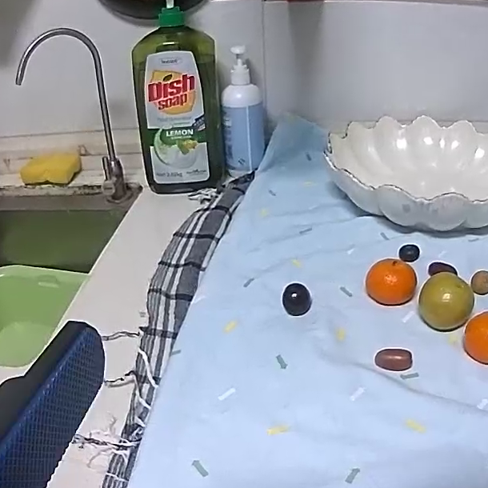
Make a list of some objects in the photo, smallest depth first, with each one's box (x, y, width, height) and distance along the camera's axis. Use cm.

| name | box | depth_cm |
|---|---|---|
| green round fruit | [418, 272, 57, 59] | 38.8 |
| white pump bottle | [222, 46, 44, 131] | 66.6 |
| yellow sponge | [19, 151, 63, 35] | 70.9 |

